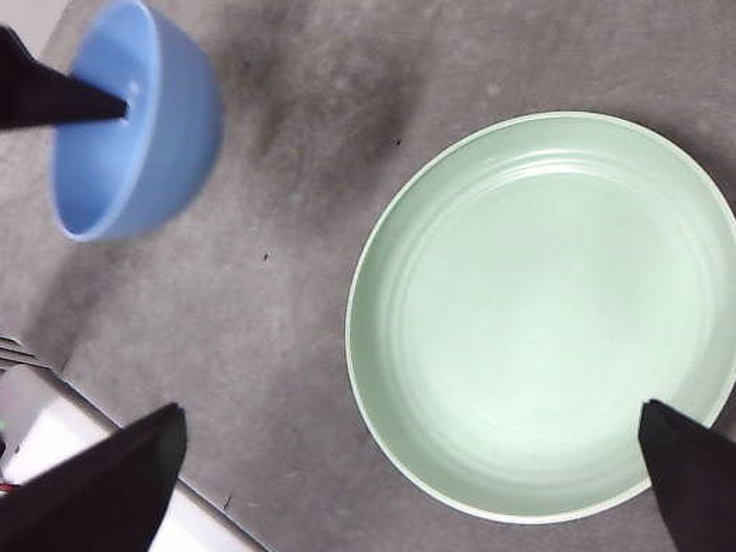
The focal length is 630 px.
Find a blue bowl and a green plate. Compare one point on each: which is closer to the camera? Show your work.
Blue bowl: at (124, 51), depth ≈ 36.9 cm
Green plate: at (550, 281), depth ≈ 32.2 cm
Comparison: 32.2 < 36.9
Closer to the camera: green plate
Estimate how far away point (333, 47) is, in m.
0.479
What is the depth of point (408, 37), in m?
0.441
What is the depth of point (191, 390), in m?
0.438
